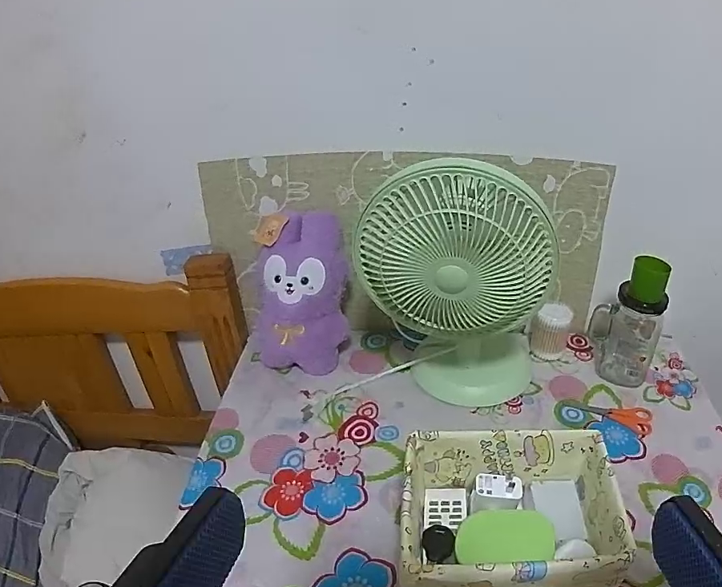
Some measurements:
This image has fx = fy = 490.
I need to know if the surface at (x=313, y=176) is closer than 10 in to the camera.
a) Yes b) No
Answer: b
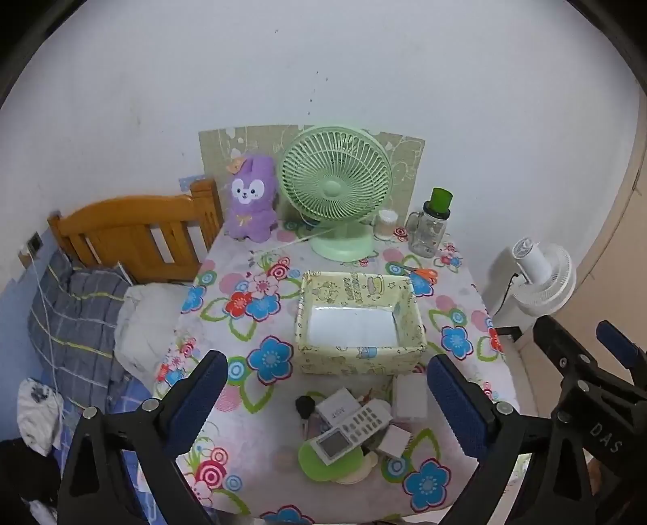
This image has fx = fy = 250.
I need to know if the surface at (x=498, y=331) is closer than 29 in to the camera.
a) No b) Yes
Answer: a
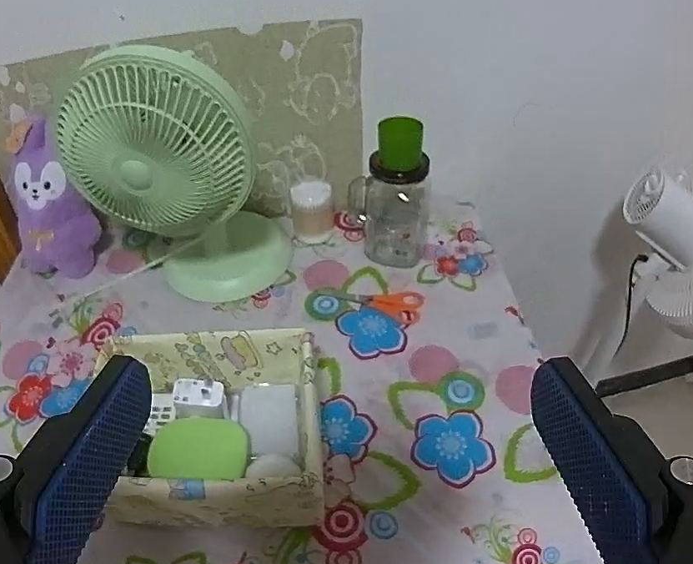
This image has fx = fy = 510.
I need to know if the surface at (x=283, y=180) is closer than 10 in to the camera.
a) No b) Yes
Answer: a
